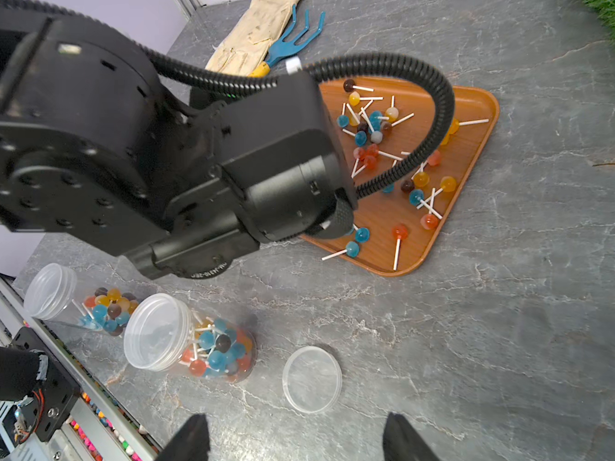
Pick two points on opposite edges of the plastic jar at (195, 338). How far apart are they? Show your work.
Physical size ≈ 12.1 cm
Opposite edges: (126, 326), (254, 349)
Size in the image = √((254 − 126)² + (349 − 326)²) = 130 px
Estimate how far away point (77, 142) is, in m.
0.101
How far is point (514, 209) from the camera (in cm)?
28.2
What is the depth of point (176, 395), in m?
0.349
